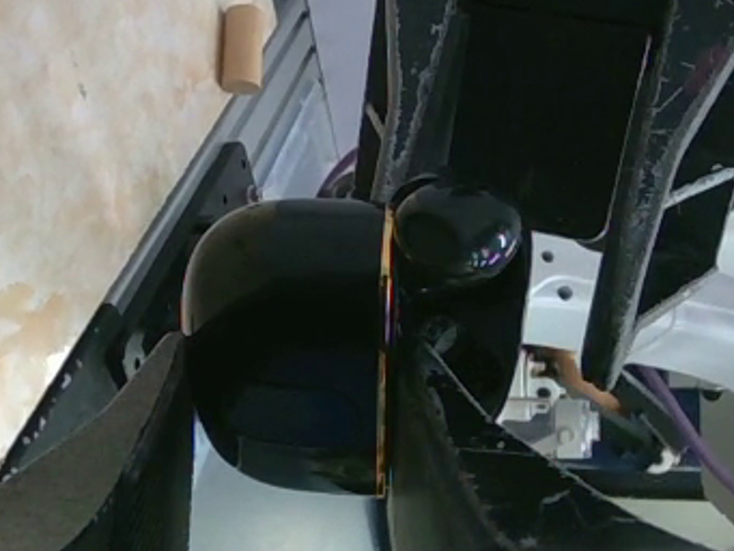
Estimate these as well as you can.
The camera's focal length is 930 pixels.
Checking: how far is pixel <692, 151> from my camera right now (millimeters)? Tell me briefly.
Pixel <692, 151> has a depth from the camera of 199 millimeters.

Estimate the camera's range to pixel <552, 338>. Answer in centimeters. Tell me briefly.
Pixel <552, 338> appears at a camera distance of 46.8 centimeters.

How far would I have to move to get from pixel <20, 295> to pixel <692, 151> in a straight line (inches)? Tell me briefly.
Pixel <692, 151> lies at a distance from pixel <20, 295> of about 10.2 inches.

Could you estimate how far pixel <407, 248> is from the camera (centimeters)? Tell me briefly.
The distance between the lens and pixel <407, 248> is 13.1 centimeters.

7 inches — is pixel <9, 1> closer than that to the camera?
nope

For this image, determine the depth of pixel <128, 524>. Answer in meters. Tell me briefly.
Along the camera's viewing axis, pixel <128, 524> is 0.076 meters out.

